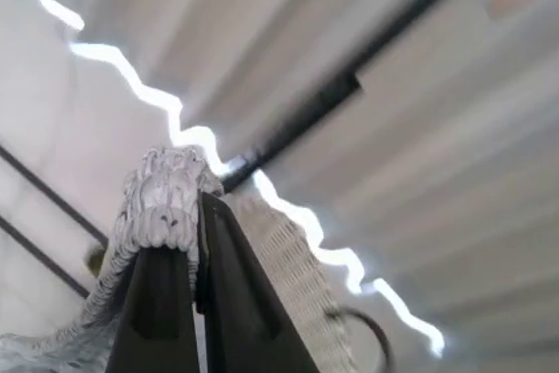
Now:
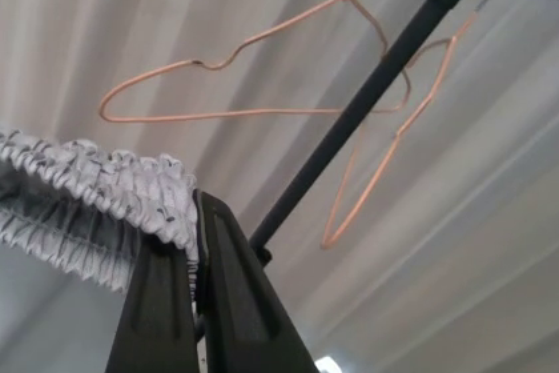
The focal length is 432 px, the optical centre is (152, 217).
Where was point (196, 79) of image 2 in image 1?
out of view
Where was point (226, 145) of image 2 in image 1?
out of view
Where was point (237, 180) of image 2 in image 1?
[309, 41]
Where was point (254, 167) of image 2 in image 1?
[333, 28]
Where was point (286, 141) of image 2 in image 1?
[379, 0]
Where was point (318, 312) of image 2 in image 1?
[354, 203]
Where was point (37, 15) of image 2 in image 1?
out of view
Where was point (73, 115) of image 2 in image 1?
out of view
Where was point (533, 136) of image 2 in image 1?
out of view
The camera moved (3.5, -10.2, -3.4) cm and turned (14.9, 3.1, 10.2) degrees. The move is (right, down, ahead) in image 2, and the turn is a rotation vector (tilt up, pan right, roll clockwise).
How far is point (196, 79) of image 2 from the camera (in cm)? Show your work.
Same point in image 1: out of view, so can't triangulate
Depth ≈ 113.2 cm
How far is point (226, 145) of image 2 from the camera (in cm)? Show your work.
Same point in image 1: out of view, so can't triangulate
Depth ≈ 119.7 cm
